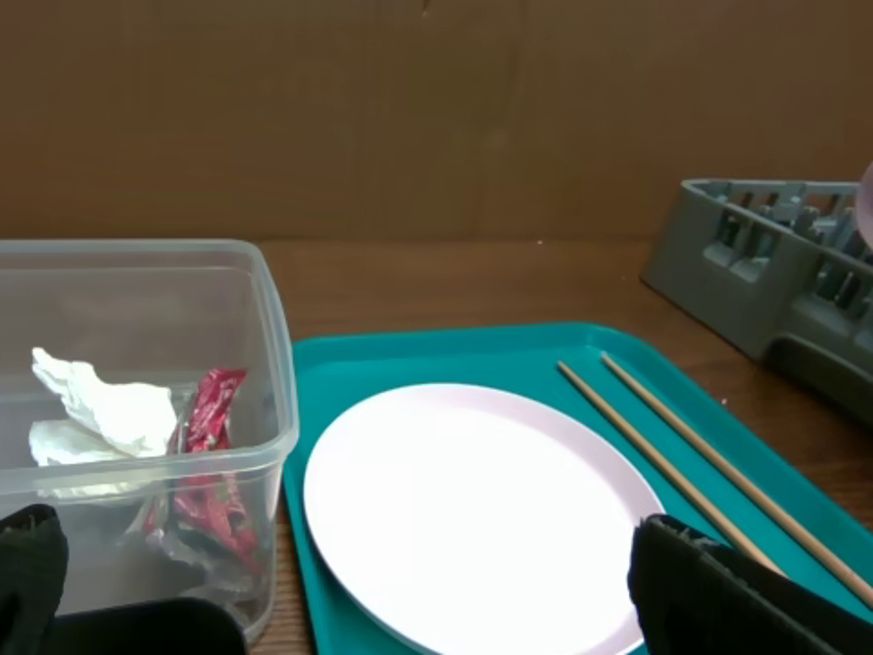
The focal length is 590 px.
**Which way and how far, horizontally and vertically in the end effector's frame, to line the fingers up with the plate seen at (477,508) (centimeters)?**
right by 7 cm, down by 15 cm

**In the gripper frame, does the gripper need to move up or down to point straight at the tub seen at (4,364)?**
down

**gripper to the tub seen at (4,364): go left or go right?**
left

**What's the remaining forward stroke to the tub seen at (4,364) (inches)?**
9 in

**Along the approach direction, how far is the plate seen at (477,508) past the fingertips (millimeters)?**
168 mm

